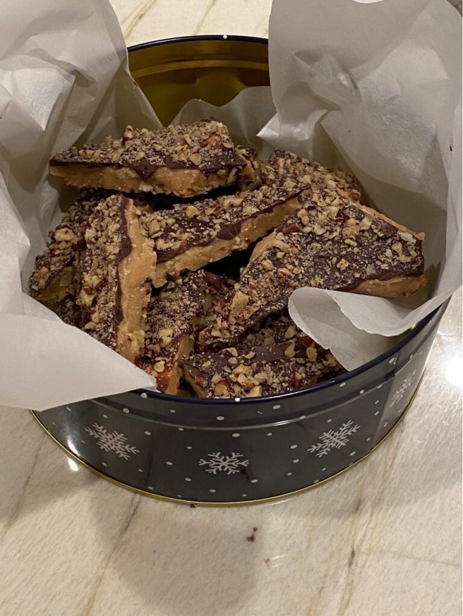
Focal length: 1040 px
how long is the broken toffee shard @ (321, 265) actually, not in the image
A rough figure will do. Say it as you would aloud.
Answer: Eleven centimetres
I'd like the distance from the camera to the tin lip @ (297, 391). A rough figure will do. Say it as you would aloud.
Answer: Forty-one centimetres
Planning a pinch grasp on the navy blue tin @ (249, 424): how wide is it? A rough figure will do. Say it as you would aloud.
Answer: Eighteen centimetres
